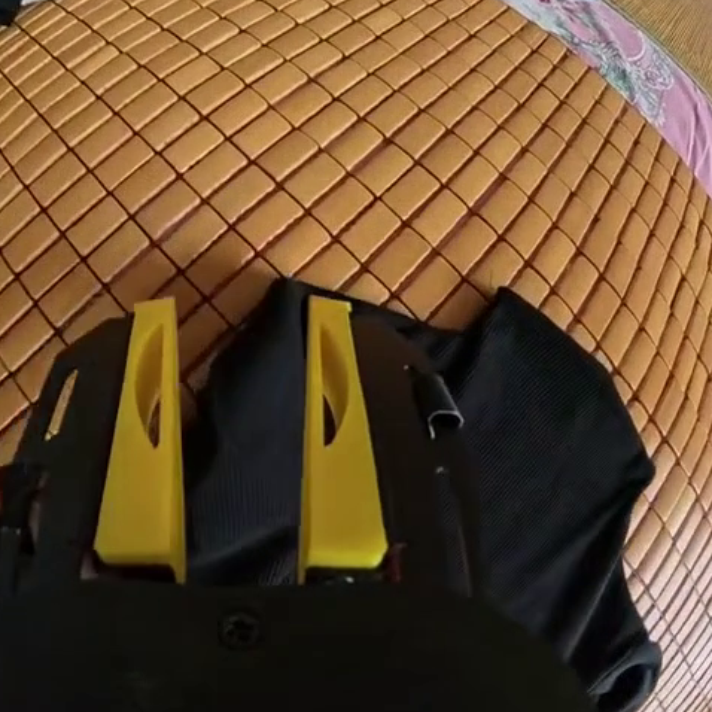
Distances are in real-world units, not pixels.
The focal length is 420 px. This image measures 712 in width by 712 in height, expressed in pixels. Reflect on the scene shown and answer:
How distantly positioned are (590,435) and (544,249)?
4.50 inches

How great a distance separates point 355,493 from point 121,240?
0.200 metres

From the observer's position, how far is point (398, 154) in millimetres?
242

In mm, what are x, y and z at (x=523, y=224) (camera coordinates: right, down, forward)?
(110, -79, 252)

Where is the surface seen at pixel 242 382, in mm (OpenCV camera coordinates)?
(-53, 13, 190)

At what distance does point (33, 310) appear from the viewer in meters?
0.182

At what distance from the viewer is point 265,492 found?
0.626 ft

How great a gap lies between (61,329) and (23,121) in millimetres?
159

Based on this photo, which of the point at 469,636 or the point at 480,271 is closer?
the point at 469,636

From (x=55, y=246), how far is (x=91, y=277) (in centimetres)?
3.3

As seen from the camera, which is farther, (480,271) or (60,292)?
(480,271)

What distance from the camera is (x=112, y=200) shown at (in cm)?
19.9

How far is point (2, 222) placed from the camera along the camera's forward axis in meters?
0.181

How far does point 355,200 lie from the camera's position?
23.1 centimetres

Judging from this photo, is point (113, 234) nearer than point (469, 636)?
No

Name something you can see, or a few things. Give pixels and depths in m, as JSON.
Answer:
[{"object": "orange woven bamboo mat", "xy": [242, 79], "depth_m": 0.227}]

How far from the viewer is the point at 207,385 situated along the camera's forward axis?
0.631 ft

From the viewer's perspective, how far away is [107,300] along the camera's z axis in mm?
194
